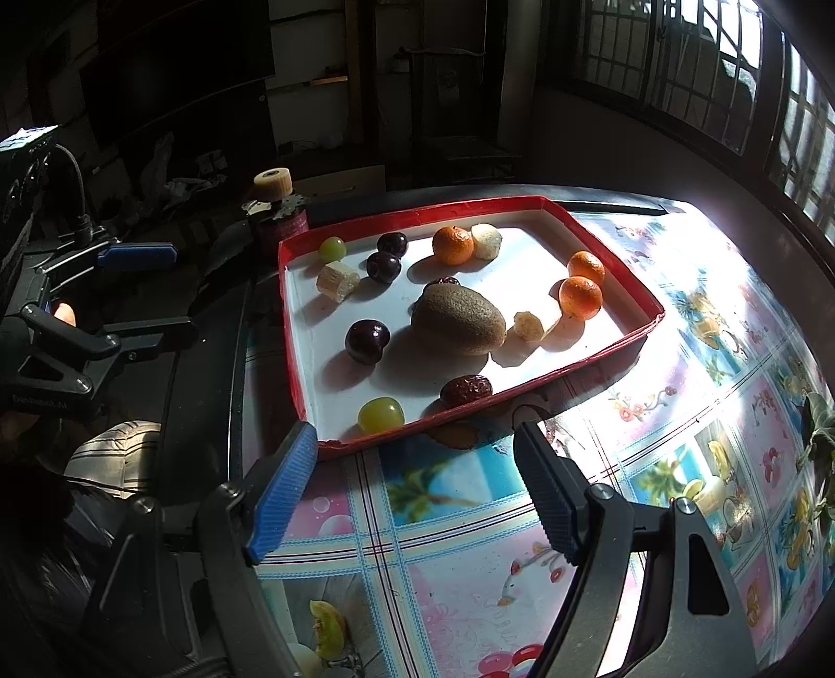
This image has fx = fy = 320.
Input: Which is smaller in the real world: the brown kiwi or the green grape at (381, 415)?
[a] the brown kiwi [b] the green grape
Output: b
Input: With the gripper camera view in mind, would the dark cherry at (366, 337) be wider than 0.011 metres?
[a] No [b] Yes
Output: b
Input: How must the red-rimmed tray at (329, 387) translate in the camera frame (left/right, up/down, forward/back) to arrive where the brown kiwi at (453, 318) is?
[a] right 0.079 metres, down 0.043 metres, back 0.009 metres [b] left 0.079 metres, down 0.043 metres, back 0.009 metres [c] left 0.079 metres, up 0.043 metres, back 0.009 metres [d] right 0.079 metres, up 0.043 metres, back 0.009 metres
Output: d
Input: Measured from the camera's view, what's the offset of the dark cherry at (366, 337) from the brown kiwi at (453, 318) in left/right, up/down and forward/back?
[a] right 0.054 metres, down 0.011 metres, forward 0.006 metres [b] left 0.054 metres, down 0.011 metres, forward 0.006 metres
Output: b
